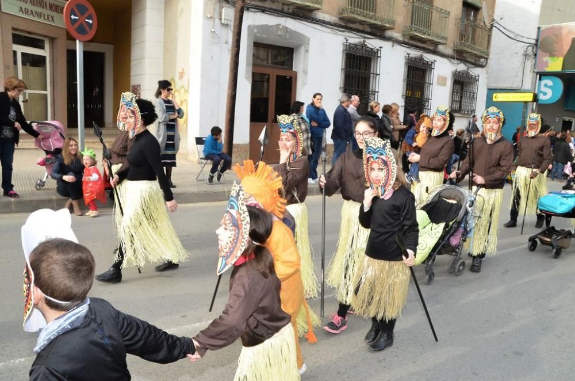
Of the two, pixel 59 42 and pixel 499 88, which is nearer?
pixel 59 42

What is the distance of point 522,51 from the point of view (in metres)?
24.2

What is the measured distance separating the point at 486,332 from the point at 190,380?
2.66 meters

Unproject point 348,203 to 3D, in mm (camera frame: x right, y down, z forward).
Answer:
(588, 124, 4504)

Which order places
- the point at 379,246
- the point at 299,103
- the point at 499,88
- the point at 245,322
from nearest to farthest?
the point at 245,322, the point at 379,246, the point at 299,103, the point at 499,88

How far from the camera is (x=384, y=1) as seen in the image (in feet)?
52.3

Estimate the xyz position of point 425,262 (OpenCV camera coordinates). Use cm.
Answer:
(173, 91, 590)

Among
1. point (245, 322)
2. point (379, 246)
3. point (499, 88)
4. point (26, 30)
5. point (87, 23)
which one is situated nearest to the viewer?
point (245, 322)

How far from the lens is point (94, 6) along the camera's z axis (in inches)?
592

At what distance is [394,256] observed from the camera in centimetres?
369

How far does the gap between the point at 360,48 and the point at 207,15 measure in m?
5.76

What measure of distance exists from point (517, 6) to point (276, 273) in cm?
2659

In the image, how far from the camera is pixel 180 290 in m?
4.71

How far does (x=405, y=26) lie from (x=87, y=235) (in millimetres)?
14121

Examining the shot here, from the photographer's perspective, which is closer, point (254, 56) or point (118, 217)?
point (118, 217)

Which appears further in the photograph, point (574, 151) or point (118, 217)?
point (574, 151)

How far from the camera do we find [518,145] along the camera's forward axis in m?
8.51

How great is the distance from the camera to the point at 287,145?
174 inches

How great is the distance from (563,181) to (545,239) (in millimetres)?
11015

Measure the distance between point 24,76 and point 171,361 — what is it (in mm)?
12519

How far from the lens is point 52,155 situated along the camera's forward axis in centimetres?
760

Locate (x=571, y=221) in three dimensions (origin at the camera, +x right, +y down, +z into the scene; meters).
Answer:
(5.34, 0.58, 8.84)

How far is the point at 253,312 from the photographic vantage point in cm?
237
